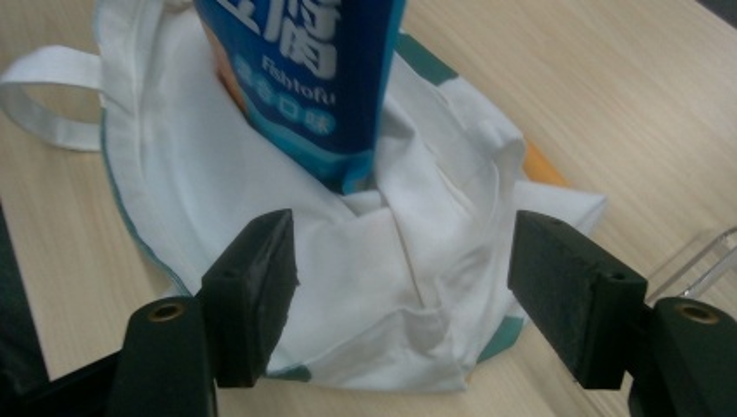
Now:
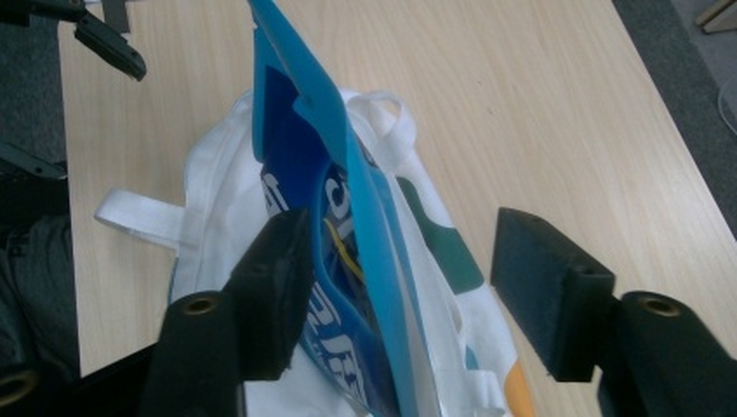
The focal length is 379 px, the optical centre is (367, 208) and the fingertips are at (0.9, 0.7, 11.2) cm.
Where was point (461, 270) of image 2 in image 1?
[431, 67]
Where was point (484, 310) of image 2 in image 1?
[469, 98]
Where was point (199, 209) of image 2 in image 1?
[122, 73]
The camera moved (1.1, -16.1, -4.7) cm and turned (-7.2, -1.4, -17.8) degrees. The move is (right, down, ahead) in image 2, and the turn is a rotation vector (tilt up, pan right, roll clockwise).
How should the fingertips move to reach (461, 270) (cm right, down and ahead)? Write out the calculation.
Same point in image 1: (431, 67)
Lens distortion: small
With the camera's turn undone = (431, 67) rotated by (7.2, 1.4, 17.8) degrees = (494, 40)
Disparity in y = 40 - 270 = -230 px
Pixels from centre = 40 - 208 = -168 px
Depth = (focal length * move down - pixels from centre * move ahead) / disparity = (379 * (-16.1) - (-168) * (-4.7)) / (-230) = (-6101.9 - 789.6) / (-230) = -6891.5 / (-230) = 30.0 cm
Right of the camera = (x - centre x) * depth / focal length = (461 - 367) * 30.0 / 379 = 7.4 cm
Down from the camera = (y - centre y) * depth / focal length = (270 - 208) * 30.0 / 379 = 4.9 cm
From the fingertips = (right, down, depth) - fingertips = (7.4, 4.9, 30.0) - (0.9, 0.7, 11.2) = (6.5, 4.2, 18.8) cm
Between the fingers? no
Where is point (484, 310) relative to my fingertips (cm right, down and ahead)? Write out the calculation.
Same point in image 1: (469, 98)
Lens distortion: small
With the camera's turn undone = (469, 98) rotated by (7.2, 1.4, 17.8) degrees = (521, 84)
Disparity in y = 84 - 310 = -226 px
Pixels from centre = 84 - 208 = -124 px
Depth = (focal length * move down - pixels from centre * move ahead) / disparity = (379 * (-16.1) - (-124) * (-4.7)) / (-226) = (-6101.9 - 582.8) / (-226) = -6684.7 / (-226) = 29.6 cm
Right of the camera = (x - centre x) * depth / focal length = (484 - 367) * 29.6 / 379 = 9.1 cm
Down from the camera = (y - centre y) * depth / focal length = (310 - 208) * 29.6 / 379 = 8.0 cm
From the fingertips = (right, down, depth) - fingertips = (9.1, 8.0, 29.6) - (0.9, 0.7, 11.2) = (8.2, 7.3, 18.4) cm
Between the fingers? no
